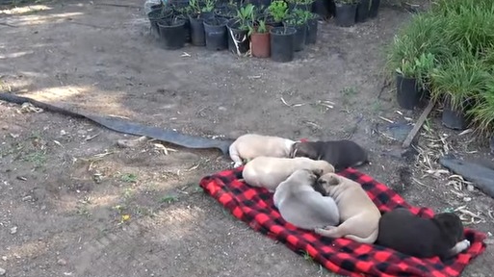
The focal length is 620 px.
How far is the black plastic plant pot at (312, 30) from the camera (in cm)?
532.0
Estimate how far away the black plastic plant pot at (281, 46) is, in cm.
499.2
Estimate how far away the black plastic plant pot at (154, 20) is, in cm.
533.6
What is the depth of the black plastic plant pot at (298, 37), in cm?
514.8
